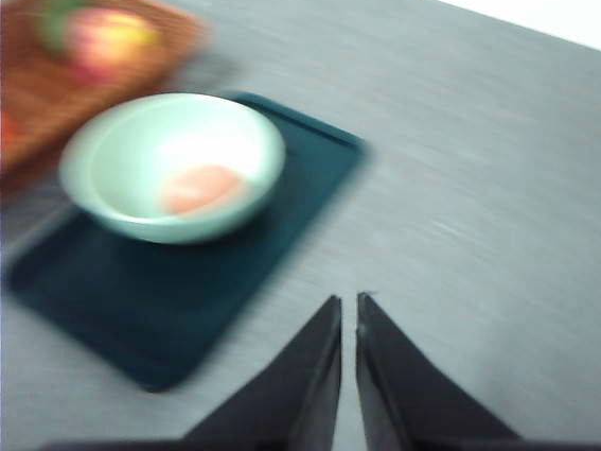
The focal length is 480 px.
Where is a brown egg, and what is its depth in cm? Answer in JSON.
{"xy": [196, 186], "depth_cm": 35.6}
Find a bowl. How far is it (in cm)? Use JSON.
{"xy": [119, 159], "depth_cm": 37.3}
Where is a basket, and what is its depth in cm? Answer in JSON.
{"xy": [46, 101], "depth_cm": 45.0}
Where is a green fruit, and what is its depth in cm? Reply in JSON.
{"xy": [55, 7], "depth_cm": 47.0}
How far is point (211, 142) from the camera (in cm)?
39.4
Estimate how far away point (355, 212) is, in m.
0.40
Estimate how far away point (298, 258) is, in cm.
36.6
